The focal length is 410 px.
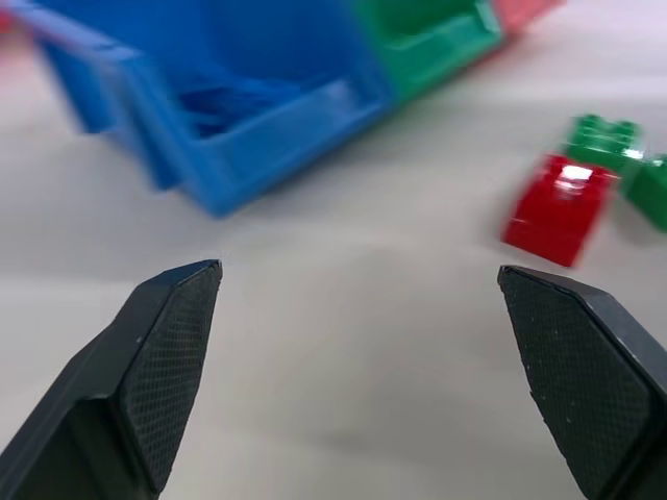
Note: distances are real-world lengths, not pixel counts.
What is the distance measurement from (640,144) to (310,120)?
191 mm

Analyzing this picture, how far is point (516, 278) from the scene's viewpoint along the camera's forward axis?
95mm

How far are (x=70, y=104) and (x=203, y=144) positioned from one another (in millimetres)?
153

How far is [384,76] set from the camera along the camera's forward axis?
8.77 inches

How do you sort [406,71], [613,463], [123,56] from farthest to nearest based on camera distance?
[406,71] → [123,56] → [613,463]

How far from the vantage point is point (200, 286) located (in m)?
0.087

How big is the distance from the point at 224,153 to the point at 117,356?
5.17 inches

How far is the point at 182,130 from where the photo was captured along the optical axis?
0.169 m

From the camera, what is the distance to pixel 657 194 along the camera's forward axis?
0.616 feet

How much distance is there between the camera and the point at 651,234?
0.186 m

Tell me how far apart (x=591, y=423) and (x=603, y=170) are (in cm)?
16.2

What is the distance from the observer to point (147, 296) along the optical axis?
2.89 inches

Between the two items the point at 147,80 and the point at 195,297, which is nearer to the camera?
the point at 195,297

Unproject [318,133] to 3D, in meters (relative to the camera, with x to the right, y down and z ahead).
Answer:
(-0.007, -0.058, 0.202)

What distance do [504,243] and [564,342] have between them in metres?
0.120

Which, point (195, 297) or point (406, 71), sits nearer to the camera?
point (195, 297)

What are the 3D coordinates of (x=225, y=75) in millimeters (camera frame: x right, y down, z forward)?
(-73, -121, 278)

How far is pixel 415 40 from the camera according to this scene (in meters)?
0.241

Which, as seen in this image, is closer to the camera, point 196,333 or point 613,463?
point 613,463

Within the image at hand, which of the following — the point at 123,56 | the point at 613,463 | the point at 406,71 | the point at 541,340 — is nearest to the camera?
the point at 613,463

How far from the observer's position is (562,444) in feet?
0.243

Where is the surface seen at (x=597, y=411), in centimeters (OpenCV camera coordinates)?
(4.3, 2.6, 6.6)

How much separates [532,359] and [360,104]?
166mm
